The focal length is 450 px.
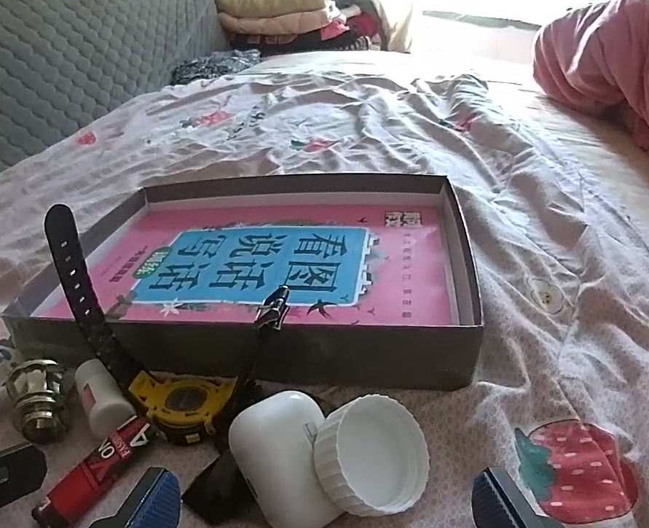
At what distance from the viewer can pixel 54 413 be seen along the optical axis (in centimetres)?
20.1

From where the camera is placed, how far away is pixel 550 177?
42.8 cm

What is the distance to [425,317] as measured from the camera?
0.845ft

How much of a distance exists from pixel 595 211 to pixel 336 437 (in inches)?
16.05

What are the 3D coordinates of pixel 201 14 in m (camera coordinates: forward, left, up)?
(1.535, 0.470, 1.001)

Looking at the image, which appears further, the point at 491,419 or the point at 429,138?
the point at 429,138

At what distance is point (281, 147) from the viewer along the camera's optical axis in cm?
57.8

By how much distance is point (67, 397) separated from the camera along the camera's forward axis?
216 millimetres

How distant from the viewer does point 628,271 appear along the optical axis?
30.5 cm

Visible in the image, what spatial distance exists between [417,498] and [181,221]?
0.337 metres

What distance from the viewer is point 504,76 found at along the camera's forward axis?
4.030ft

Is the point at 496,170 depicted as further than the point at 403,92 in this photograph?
No

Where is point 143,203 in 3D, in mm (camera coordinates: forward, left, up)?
(439, 185, 68)

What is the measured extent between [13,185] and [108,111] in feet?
1.878

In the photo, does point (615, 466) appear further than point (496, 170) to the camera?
No

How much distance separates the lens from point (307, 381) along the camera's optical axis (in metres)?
0.230

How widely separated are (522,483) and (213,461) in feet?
0.445
